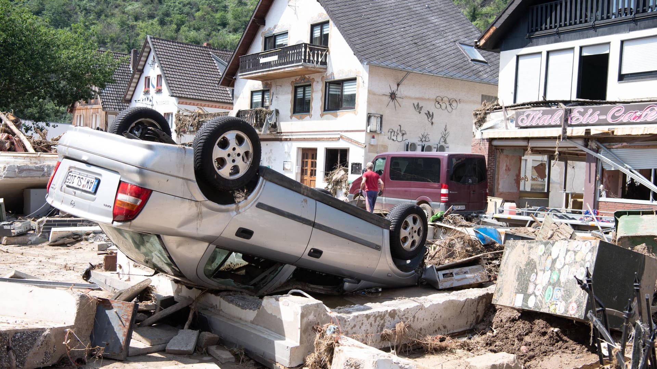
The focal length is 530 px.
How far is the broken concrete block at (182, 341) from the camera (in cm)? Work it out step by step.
Edges: (167, 343), (196, 343)
Real size ≈ 28.3 cm
Apparent size = 196 − 167 = 29 px
Depth = focal length × real size / apparent size = 530 × 28.3 / 29 = 517.2 cm
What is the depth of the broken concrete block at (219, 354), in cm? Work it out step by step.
Edges: (209, 345), (233, 362)
Real size ≈ 27.9 cm
Apparent size = √((233 − 209)² + (362 − 345)²) = 29 px
Depth = focal length × real size / apparent size = 530 × 27.9 / 29 = 509.9 cm
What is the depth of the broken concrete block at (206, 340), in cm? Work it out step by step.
Edges: (197, 340), (219, 340)
Real size ≈ 22.1 cm
Apparent size = 219 − 197 = 22 px
Depth = focal length × real size / apparent size = 530 × 22.1 / 22 = 532.4 cm
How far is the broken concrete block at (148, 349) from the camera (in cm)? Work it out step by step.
Edges: (129, 345), (164, 349)
Real size ≈ 34.5 cm
Apparent size = √((164 − 129)² + (349 − 345)²) = 35 px
Depth = focal length × real size / apparent size = 530 × 34.5 / 35 = 522.4 cm
